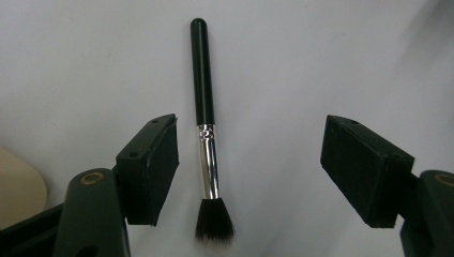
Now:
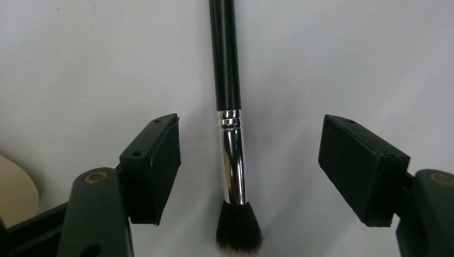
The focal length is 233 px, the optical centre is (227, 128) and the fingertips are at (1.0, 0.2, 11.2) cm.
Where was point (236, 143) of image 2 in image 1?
[212, 150]
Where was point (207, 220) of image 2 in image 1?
[188, 220]
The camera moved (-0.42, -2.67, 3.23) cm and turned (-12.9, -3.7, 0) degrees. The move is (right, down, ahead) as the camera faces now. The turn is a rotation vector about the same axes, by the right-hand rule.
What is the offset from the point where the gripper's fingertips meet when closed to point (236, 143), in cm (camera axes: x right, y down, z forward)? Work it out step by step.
Match in image 1: (212, 150)
Lens distortion: small
With the camera's turn undone = (212, 150) rotated by (12.9, 3.7, 0) degrees = (227, 97)
Parallax in y = 97 - 143 = -46 px
Pixels from centre = 97 - 128 = -31 px
Depth = (focal length * move down - pixels from centre * move ahead) / parallax = (233 * (-2.67) - (-31) * 3.23) / (-46) = (-622.11 - (-100.13)) / (-46) = -521.98 / (-46) = 11.3 cm
Right of the camera = (x - centre x) * depth / focal length = (236 - 227) * 11.3 / 233 = 0.4 cm
Down from the camera = (y - centre y) * depth / focal length = (143 - 128) * 11.3 / 233 = 0.7 cm
From the fingertips = (right, down, depth) - fingertips = (0.4, 0.7, 11.3) - (1.0, 0.2, 11.2) = (-0.6, 0.5, 0.1) cm
Between the fingers? yes
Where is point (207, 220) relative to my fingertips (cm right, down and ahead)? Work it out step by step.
Match in image 1: (188, 220)
Lens distortion: small
With the camera's turn undone = (188, 220) rotated by (12.9, 3.7, 0) degrees = (205, 163)
Parallax in y = 163 - 220 = -57 px
Pixels from centre = 163 - 128 = 35 px
Depth = (focal length * move down - pixels from centre * move ahead) / parallax = (233 * (-2.67) - 35 * 3.23) / (-57) = (-622.11 - 113.05) / (-57) = -735.16 / (-57) = 12.9 cm
Right of the camera = (x - centre x) * depth / focal length = (207 - 227) * 12.9 / 233 = -1.1 cm
Down from the camera = (y - centre y) * depth / focal length = (220 - 128) * 12.9 / 233 = 5.1 cm
From the fingertips = (right, down, depth) - fingertips = (-1.1, 5.1, 12.9) - (1.0, 0.2, 11.2) = (-2.1, 4.9, 1.7) cm
Between the fingers? no
